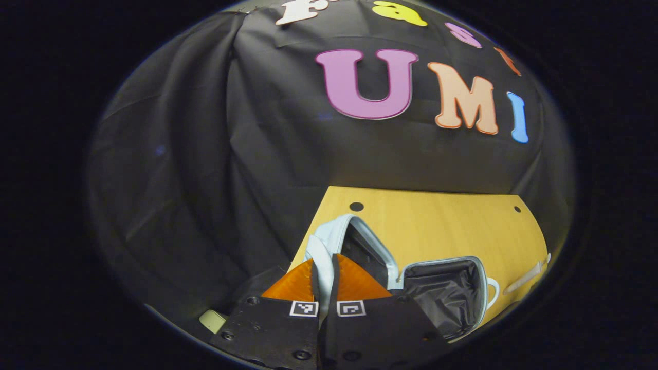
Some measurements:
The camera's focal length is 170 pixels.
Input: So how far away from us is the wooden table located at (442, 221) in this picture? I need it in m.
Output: 0.467 m
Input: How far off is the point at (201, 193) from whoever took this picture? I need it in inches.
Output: 18.2 in
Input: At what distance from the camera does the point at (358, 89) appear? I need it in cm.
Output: 43.4 cm
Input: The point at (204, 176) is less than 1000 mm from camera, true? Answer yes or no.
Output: Yes
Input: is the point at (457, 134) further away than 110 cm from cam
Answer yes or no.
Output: No
